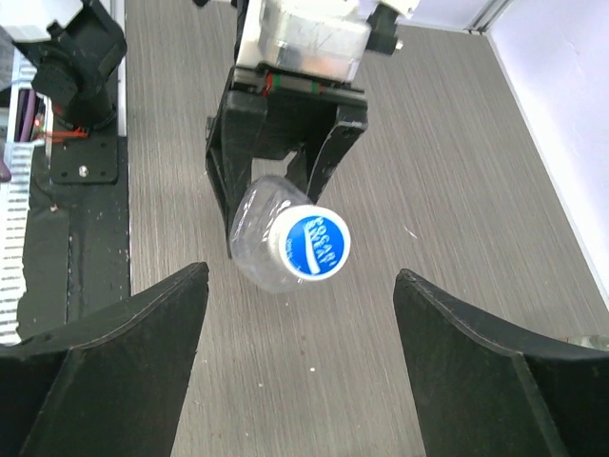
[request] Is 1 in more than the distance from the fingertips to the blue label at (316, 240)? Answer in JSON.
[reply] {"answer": true}
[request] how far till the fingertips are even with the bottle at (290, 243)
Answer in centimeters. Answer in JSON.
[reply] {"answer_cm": 0.8}
